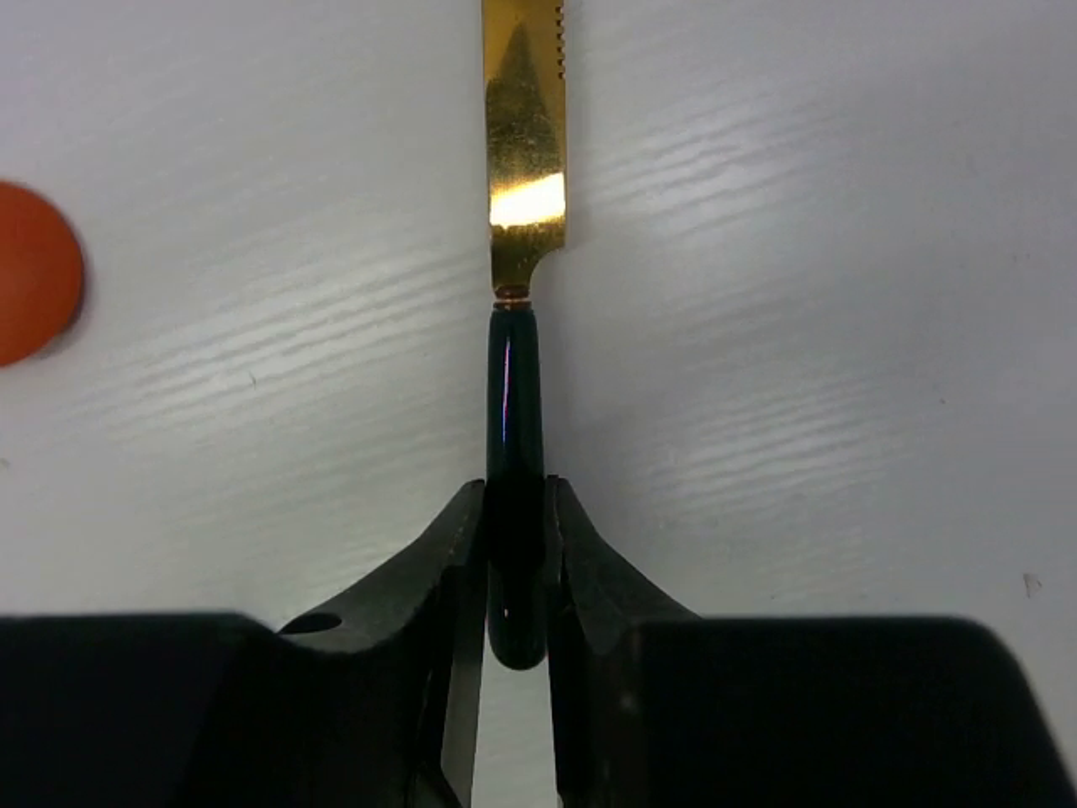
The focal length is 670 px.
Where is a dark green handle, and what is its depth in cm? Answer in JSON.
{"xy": [514, 472], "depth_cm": 13.9}
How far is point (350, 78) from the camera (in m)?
0.141
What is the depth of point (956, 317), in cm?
14.5
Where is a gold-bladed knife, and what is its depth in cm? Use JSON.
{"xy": [522, 29], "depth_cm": 12.8}
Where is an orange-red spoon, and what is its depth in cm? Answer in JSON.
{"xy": [42, 268], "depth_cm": 14.7}
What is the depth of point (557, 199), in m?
0.134
